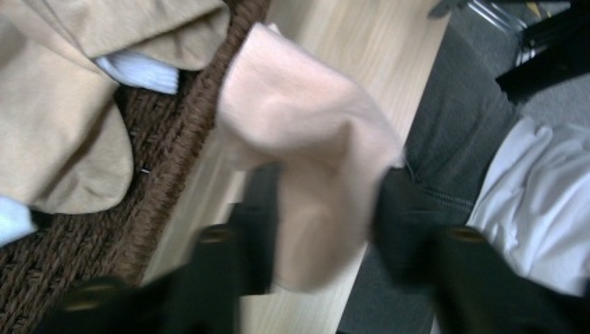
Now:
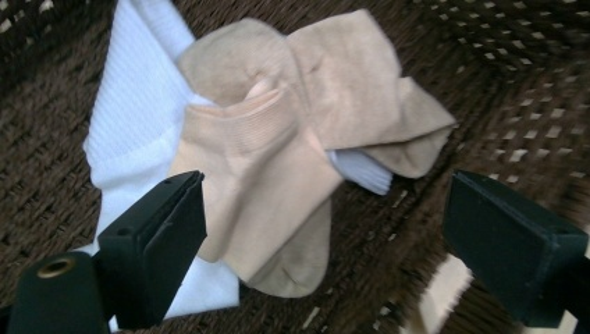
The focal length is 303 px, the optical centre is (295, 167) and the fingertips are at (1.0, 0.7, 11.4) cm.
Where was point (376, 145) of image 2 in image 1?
[143, 41]
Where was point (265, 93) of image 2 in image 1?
out of view
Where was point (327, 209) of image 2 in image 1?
[117, 118]
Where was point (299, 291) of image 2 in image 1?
[107, 202]
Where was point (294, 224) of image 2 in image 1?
[70, 137]
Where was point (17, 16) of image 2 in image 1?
out of view
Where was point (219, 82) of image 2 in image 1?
out of view
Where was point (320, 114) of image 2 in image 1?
[72, 20]
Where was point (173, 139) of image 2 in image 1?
out of view
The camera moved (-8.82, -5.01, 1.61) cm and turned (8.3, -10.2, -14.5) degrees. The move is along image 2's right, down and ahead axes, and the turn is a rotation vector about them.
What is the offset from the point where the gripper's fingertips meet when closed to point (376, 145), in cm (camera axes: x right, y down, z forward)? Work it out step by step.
Same point in image 1: (143, 41)
Lens distortion: small
With the camera's turn undone = (143, 41) rotated by (-8.3, 10.2, 14.5) degrees = (237, 72)
Shift in x = 237 - 376 = -139 px
Pixels from centre = 237 - 295 = -58 px
Depth = (focal length * move right - pixels from centre * move ahead) / shift = (303 * (-8.82) - (-58) * 1.61) / (-139) = (-2672.46 - (-93.38)) / (-139) = -2579.08 / (-139) = 18.6 cm
Right of the camera = (x - centre x) * depth / focal length = (376 - 295) * 18.6 / 303 = 5.0 cm
Down from the camera = (y - centre y) * depth / focal length = (145 - 167) * 18.6 / 303 = -1.4 cm
Offset = (right, down, depth) - fingertips = (5.0, -1.4, 18.6) - (1.0, 0.7, 11.4) = (4.0, -2.1, 7.2) cm
Would the fingertips close on that exact spot? no
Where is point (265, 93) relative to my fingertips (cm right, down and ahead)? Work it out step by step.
Same point in image 1: out of view, so can't triangulate
Depth by eye ≈ 14.4 cm
Right of the camera = (x - centre x) * depth / focal length = (265 - 295) * 14.4 / 303 = -1.4 cm
Down from the camera = (y - centre y) * depth / focal length = (93 - 167) * 14.4 / 303 = -3.5 cm
Offset = (right, down, depth) - fingertips = (-1.4, -3.5, 14.4) - (1.0, 0.7, 11.4) = (-2.4, -4.2, 3.0) cm
Would the fingertips close on that exact spot? no
